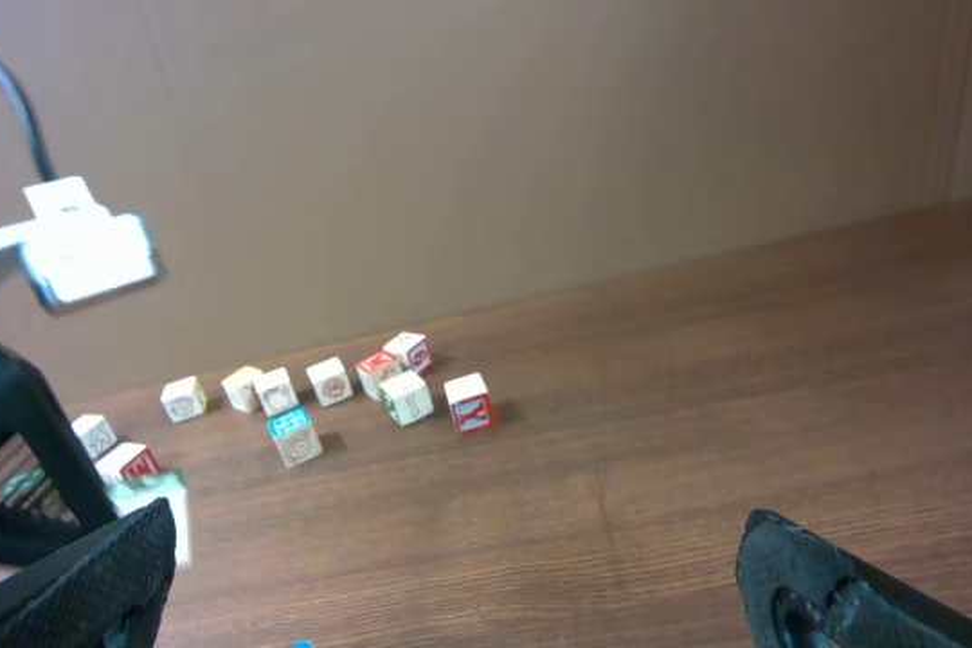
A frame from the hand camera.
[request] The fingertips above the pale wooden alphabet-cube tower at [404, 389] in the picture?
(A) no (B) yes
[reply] A
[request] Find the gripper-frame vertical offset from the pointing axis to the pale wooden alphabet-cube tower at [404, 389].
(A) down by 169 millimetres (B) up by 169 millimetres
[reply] A
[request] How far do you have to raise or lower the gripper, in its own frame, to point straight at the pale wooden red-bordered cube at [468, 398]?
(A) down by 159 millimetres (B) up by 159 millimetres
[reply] A
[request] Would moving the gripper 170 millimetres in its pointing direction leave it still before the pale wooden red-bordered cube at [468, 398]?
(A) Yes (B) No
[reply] A
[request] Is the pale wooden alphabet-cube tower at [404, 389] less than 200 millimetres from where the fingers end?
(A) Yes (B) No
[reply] B
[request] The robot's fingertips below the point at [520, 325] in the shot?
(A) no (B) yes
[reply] B
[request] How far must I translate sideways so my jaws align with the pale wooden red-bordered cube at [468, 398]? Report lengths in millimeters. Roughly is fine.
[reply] right by 7 millimetres
